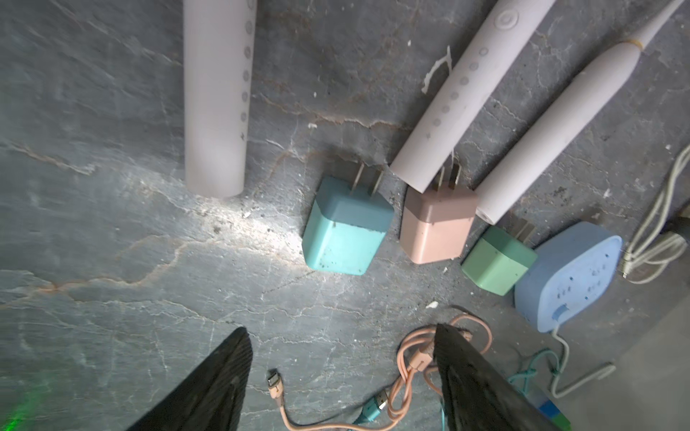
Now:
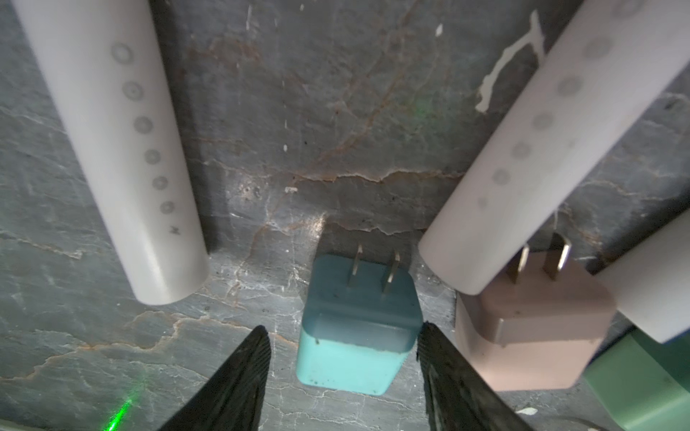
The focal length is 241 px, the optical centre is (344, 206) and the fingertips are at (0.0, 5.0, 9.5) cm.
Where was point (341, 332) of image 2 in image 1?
[350, 216]
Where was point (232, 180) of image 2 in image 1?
[271, 113]
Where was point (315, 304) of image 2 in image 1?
[335, 196]
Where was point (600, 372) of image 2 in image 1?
[469, 262]
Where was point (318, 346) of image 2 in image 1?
[334, 228]
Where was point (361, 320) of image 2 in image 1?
[364, 208]
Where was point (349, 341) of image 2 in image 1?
[354, 223]
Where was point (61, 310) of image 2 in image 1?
[31, 239]
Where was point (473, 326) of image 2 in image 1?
[416, 217]
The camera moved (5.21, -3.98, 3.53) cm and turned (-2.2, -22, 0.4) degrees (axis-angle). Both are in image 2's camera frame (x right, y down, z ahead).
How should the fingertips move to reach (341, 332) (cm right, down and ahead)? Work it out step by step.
Same point in image 1: (350, 216)
Lens distortion: small
Corrected for the turn = (350, 216) rotated by (2.2, 22, -0.4) degrees = (448, 207)
Disparity in y = 207 − 332 = -125 px
Pixels from centre = 207 − 206 = 1 px
Depth = (focal length × move down − pixels from centre × move ahead) ÷ disparity = (241 × (-3.98) − 1 × 3.53) ÷ (-125) = (-959.18 − 3.53) ÷ (-125) = -962.71 ÷ (-125) = 7.7 cm
Right of the camera ≈ -0.1 cm
Down from the camera ≈ 3.8 cm
From the fingertips = (right, down, depth) − fingertips = (-0.1, 3.8, 7.7) − (0.0, 5.0, 9.5) = (-0.1, -1.2, -1.8) cm
Is that point where the fingertips would close? no
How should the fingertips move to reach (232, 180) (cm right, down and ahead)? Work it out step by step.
Same point in image 1: (271, 113)
Lens distortion: small
Corrected for the turn = (271, 113) rotated by (2.2, 22, -0.4) degrees = (365, 106)
Disparity in x = 365 − 232 = 133 px
Pixels from centre = 365 − 344 = 21 px
Depth = (focal length × move right − pixels from centre × move ahead) ÷ disparity = (241 × 5.21 − 21 × 3.53) ÷ 133 = (1255.61 − 74.13) ÷ 133 = 1181.48 ÷ 133 = 8.9 cm
Right of the camera = (x − centre x) × depth ÷ focal length = (232 − 344) × 8.9 ÷ 241 = -4.1 cm
Down from the camera = (y − centre y) × depth ÷ focal length = (180 − 206) × 8.9 ÷ 241 = -1.0 cm
From the fingertips = (right, down, depth) − fingertips = (-4.1, -1.0, 8.9) − (0.0, 5.0, 9.5) = (-4.1, -6.0, -0.6) cm
Is that point where the fingertips would close? no
